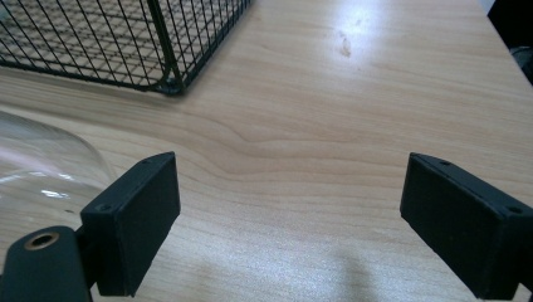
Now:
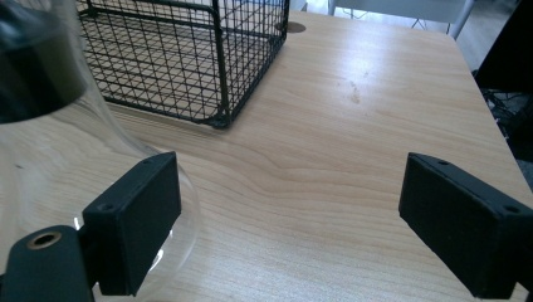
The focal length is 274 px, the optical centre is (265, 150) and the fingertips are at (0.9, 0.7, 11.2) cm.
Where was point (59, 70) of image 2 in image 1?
out of view
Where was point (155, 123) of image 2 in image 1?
[91, 95]
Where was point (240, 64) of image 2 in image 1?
[192, 18]
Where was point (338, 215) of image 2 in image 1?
[324, 200]
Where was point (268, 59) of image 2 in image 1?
[235, 11]
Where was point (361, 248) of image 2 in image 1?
[354, 244]
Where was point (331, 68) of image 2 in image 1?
[315, 17]
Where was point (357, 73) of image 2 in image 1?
[347, 21]
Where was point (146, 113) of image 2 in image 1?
[79, 83]
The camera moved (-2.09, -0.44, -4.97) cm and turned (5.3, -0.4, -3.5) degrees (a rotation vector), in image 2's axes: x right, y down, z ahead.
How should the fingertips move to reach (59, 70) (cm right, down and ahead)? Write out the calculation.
Match in image 1: out of view, so can't triangulate
Depth by eye ~ 8.1 cm
Right of the camera = (x - centre x) * depth / focal length = (59 - 265) * 8.1 / 274 = -6.1 cm
Down from the camera = (y - centre y) * depth / focal length = (70 - 150) * 8.1 / 274 = -2.4 cm
Offset = (right, down, depth) - fingertips = (-6.1, -2.4, 8.1) - (0.9, 0.7, 11.2) = (-7.0, -3.1, -3.1) cm
Is that point where the fingertips would close? no
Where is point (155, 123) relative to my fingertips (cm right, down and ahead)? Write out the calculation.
Match in image 1: (91, 95)
Lens distortion: small
Corrected for the turn = (91, 95) rotated by (-5.3, 0.4, 3.5) degrees = (99, 111)
Shift in x = 99 - 155 = -56 px
Pixels from centre = 99 - 265 = -166 px
Depth = (focal length * move right - pixels from centre * move ahead) / shift = (274 * (-2.09) - (-166) * (-4.97)) / (-56) = (-572.66 - 825.02) / (-56) = -1397.68 / (-56) = 25.0 cm
Right of the camera = (x - centre x) * depth / focal length = (155 - 265) * 25.0 / 274 = -10.0 cm
Down from the camera = (y - centre y) * depth / focal length = (123 - 150) * 25.0 / 274 = -2.5 cm
Offset = (right, down, depth) - fingertips = (-10.0, -2.5, 25.0) - (0.9, 0.7, 11.2) = (-10.9, -3.2, 13.8) cm
Is that point where the fingertips would close? no
